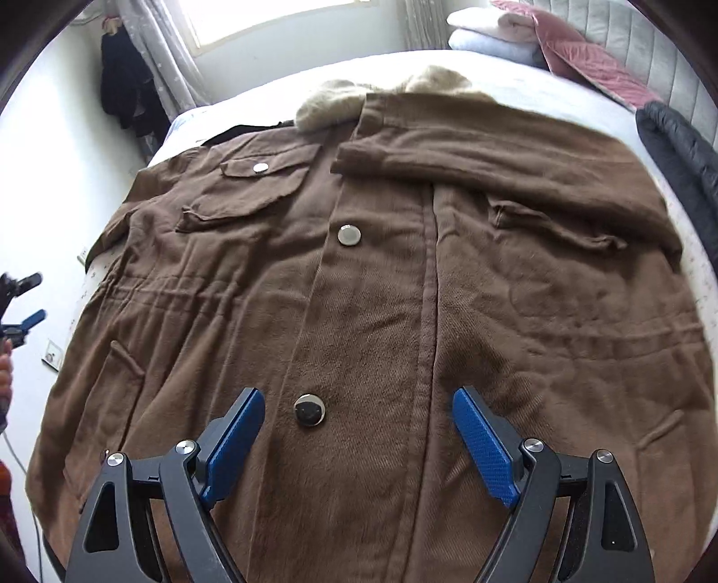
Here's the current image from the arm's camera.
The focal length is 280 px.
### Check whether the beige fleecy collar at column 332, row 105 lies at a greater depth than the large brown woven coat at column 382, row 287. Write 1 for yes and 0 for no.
1

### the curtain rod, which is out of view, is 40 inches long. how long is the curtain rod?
the curtain rod is 40 inches long.

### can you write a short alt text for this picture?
a brown coat laid out on a bed in front of a gripper with blue-padded fingers.

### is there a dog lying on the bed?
no, there isn't

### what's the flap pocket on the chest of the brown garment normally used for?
holding small items

